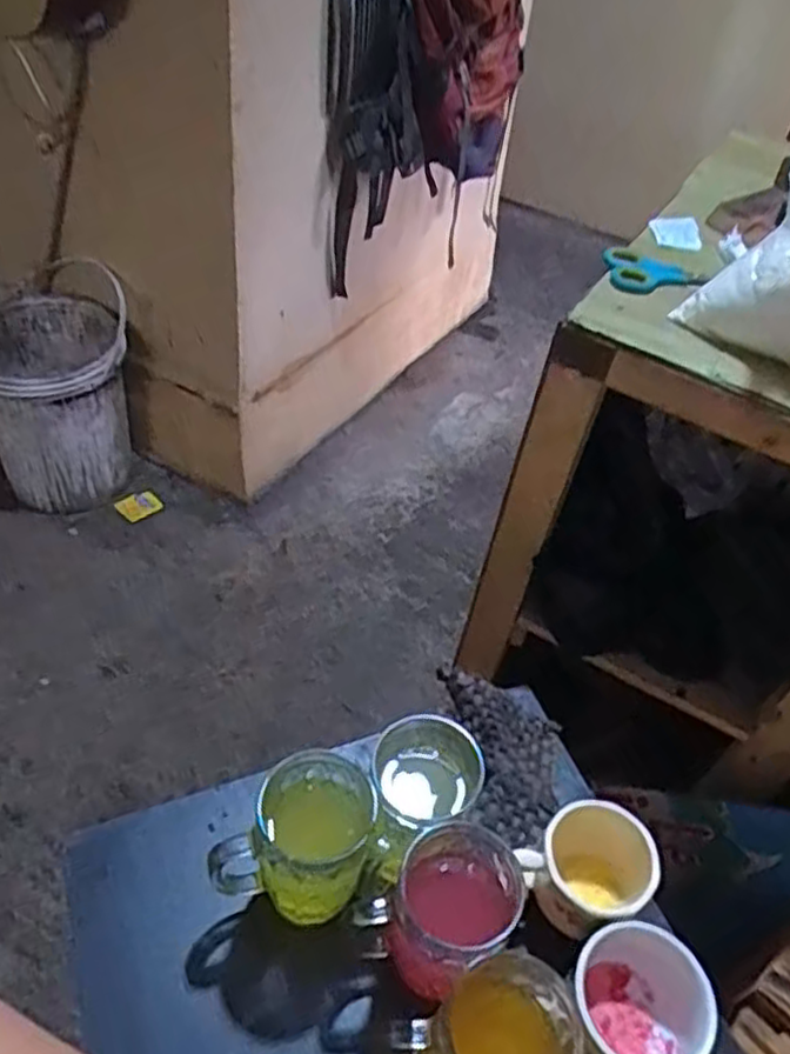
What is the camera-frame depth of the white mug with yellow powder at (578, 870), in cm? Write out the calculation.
Edges: (534, 896), (651, 834)
Actual size parallel to the image plane ≈ 9.4 cm
Size in the image = √((651 − 534)² + (896 − 834)²) = 132 px
Focal length ≈ 830 px
Depth = focal length × actual size / size in the image = 830 × 9.4 / 132 = 59.1 cm
